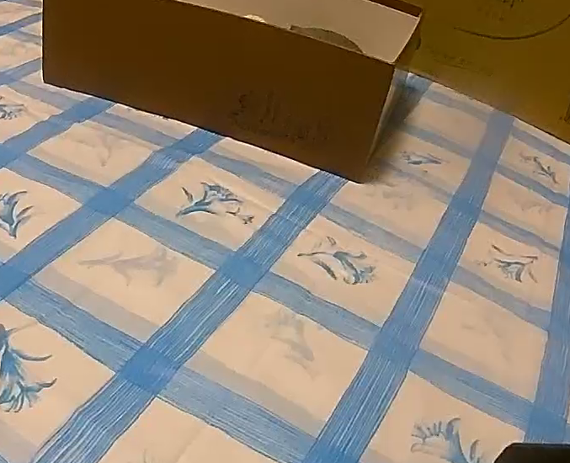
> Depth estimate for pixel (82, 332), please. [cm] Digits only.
35.7
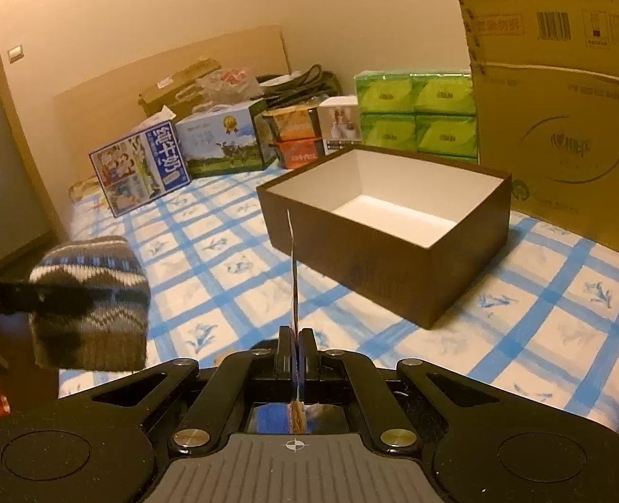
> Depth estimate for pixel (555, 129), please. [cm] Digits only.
43.4
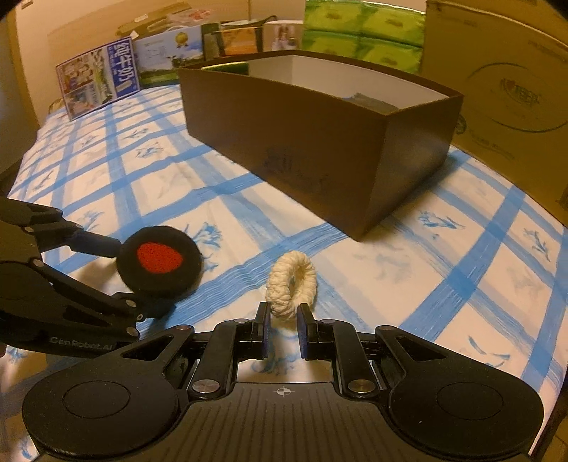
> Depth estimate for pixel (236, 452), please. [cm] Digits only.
3.7
